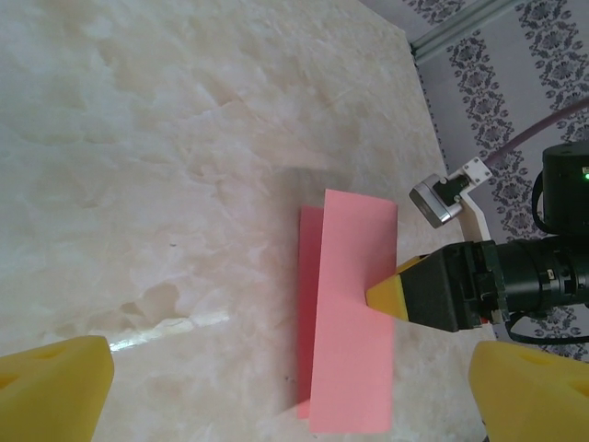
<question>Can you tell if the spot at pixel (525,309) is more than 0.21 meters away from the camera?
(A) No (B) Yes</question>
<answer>B</answer>
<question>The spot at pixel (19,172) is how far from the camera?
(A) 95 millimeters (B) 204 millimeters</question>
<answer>B</answer>
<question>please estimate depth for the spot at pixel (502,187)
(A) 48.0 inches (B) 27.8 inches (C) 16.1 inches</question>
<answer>B</answer>
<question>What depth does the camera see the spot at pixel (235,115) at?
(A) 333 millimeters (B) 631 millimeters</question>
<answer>A</answer>
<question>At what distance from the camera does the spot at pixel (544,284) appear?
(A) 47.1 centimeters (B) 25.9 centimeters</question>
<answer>B</answer>
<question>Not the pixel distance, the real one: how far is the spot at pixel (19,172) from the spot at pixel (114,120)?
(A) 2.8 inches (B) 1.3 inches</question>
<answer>A</answer>
